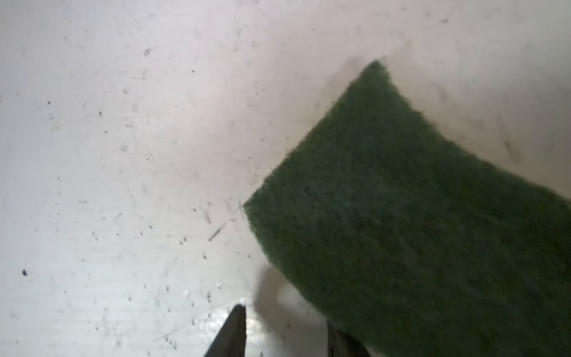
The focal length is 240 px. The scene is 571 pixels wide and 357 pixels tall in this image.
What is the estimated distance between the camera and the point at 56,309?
0.429 feet

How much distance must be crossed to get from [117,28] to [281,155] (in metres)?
0.115

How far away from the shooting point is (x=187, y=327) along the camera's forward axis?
0.368ft

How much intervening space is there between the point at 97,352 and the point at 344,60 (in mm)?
181

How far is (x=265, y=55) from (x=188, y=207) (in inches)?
2.99

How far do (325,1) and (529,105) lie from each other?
0.286 feet

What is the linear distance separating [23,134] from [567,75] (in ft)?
0.861

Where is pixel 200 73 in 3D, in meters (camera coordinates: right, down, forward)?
(-0.042, -0.048, 0.117)

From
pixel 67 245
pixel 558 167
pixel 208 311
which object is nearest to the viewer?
pixel 558 167

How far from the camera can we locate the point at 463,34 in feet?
0.298

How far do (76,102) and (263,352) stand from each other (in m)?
0.158

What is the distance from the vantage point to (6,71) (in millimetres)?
149

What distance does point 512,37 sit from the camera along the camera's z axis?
8.7cm

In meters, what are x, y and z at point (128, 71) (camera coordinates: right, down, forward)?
(-0.083, -0.053, 0.127)

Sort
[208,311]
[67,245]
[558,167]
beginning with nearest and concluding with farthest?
1. [558,167]
2. [208,311]
3. [67,245]

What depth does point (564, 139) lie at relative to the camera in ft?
0.269

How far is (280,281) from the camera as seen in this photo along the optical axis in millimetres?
103

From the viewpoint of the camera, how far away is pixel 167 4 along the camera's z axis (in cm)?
12.3

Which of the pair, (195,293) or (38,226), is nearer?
(195,293)

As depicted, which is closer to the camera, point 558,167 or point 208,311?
point 558,167

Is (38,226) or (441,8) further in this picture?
(38,226)

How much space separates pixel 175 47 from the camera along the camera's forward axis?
0.121 m

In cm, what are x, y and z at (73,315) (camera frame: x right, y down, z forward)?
(-11.4, 6.9, 12.8)
